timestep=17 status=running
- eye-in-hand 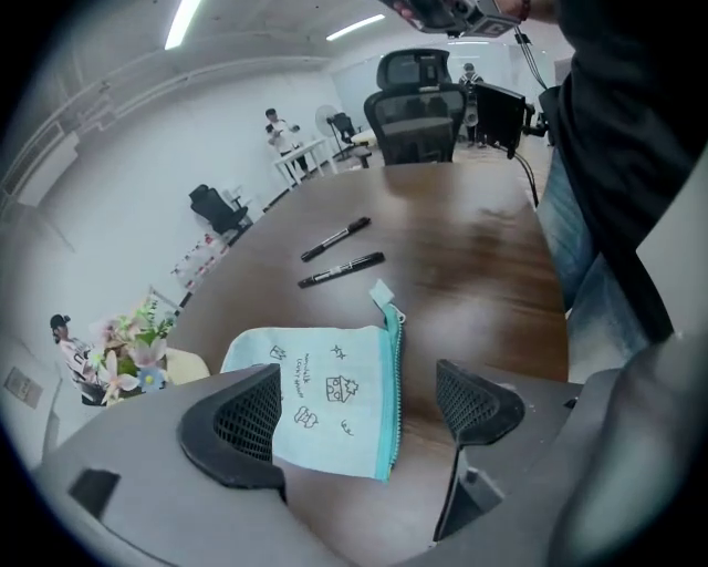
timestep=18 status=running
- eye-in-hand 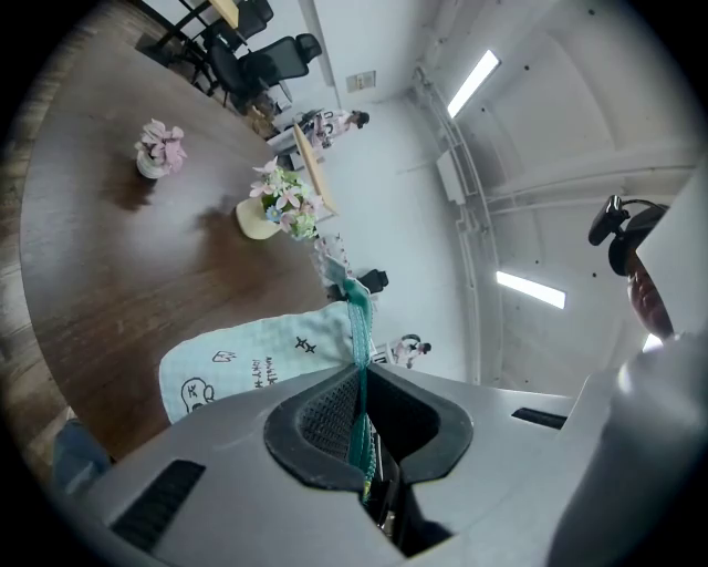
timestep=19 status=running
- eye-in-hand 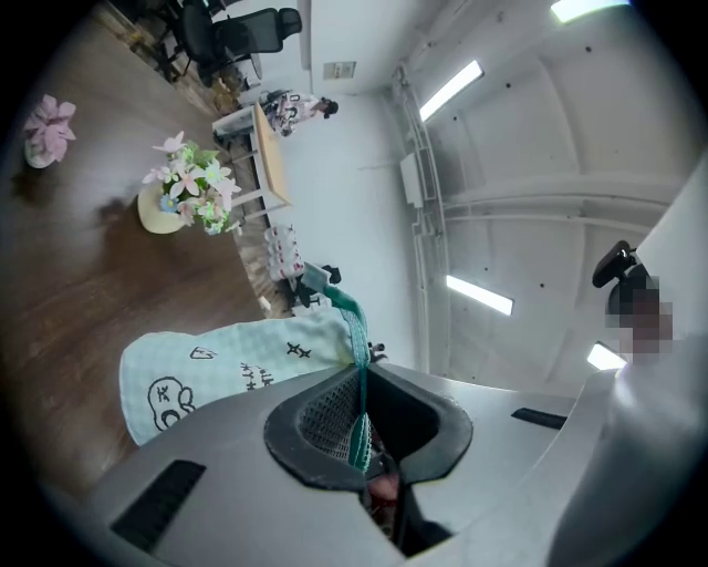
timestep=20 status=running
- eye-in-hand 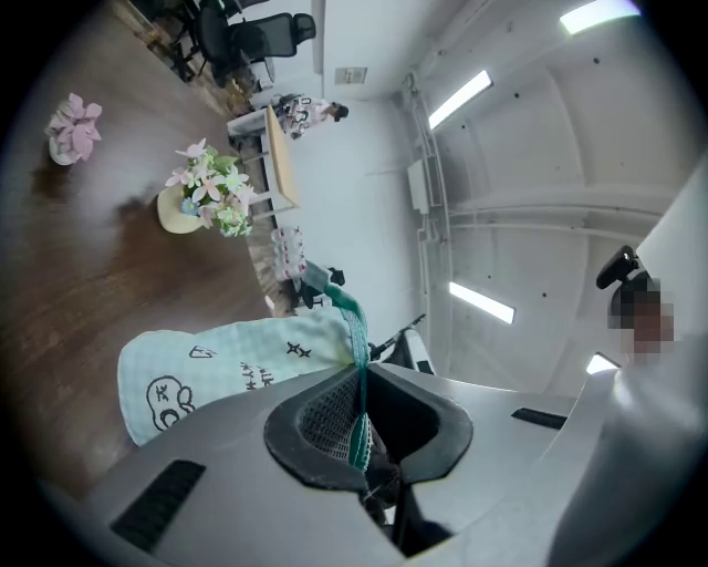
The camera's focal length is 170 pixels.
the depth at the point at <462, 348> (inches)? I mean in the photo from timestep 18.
152

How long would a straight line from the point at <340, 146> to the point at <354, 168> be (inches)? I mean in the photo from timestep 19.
22

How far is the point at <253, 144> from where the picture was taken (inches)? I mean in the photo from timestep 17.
91

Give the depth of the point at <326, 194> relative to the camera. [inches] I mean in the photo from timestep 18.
72

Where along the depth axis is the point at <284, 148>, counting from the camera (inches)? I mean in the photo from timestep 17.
95

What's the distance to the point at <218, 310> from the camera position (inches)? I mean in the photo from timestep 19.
16

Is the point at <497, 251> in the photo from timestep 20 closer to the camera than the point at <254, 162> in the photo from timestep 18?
no

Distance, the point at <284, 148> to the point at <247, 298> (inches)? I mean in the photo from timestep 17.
135

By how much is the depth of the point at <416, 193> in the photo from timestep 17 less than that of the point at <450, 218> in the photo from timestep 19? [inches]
104

